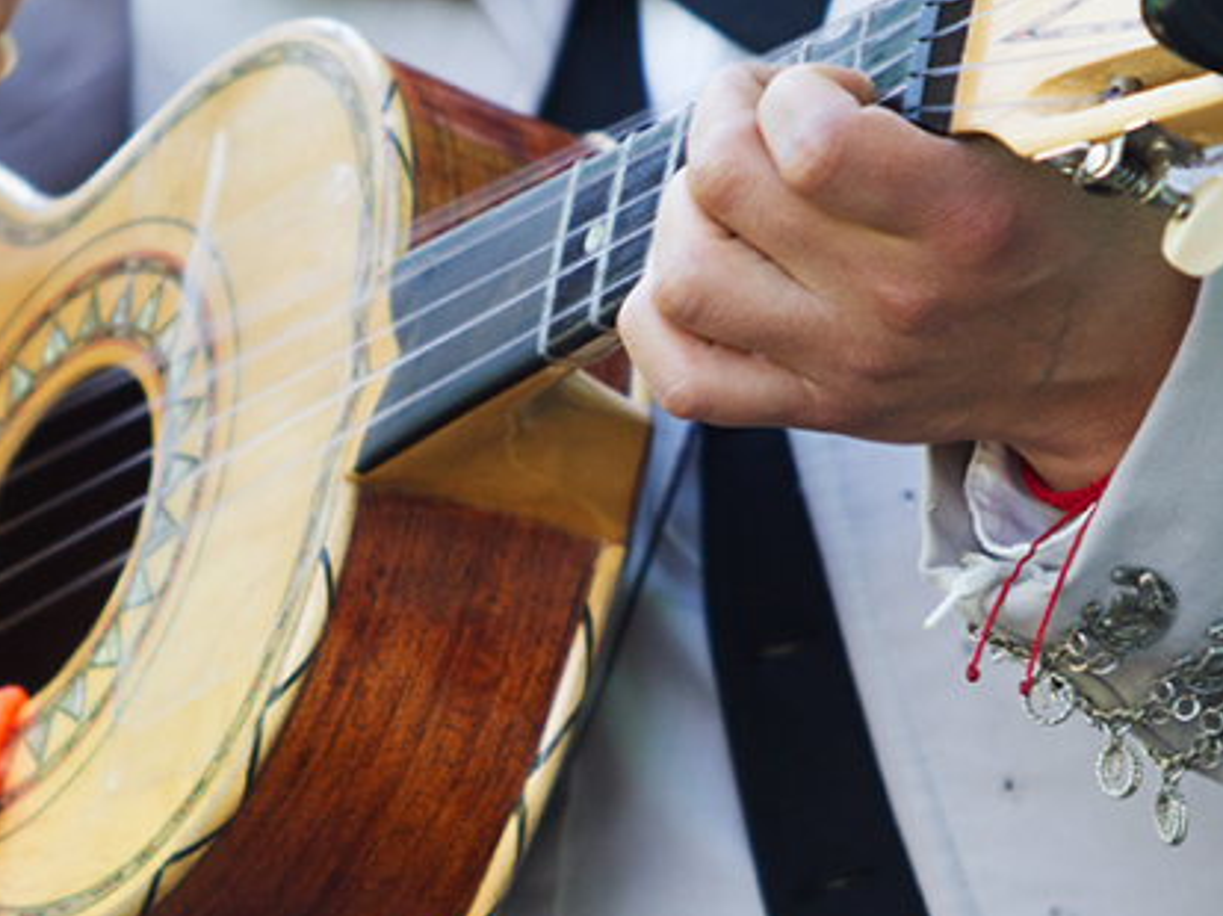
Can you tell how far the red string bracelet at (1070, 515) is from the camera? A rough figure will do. approximately 94 cm
